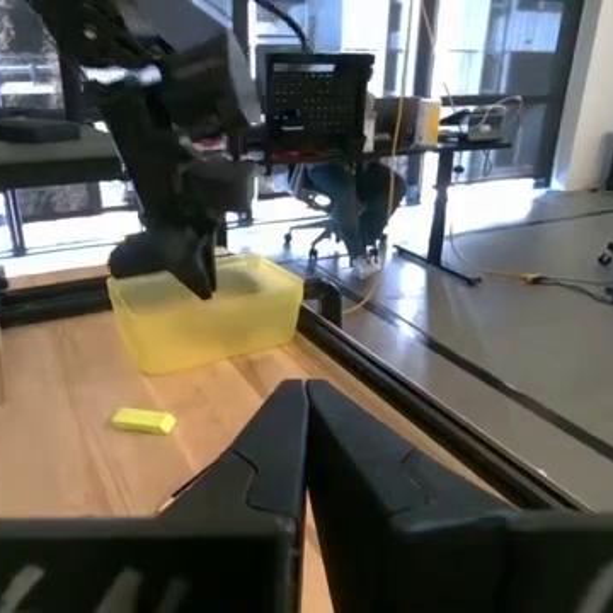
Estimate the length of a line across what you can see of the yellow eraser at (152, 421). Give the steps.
True span: about 5.3 cm
Opposite edges: (113, 417), (174, 424)
Span in the image = sqrt((174 - 113)^2 + (424 - 417)^2) = 61 px
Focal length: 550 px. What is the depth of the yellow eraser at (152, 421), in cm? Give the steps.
Distance = focal length * true span / span in the image = 550 * 5.3 / 61 = 47.8 cm
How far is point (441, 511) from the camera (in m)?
0.059
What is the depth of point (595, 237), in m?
3.862
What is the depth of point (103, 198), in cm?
353.8
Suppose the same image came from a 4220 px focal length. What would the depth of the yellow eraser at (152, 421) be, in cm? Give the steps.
Distance = focal length * true span / span in the image = 4220 * 5.3 / 61 = 366.7 cm
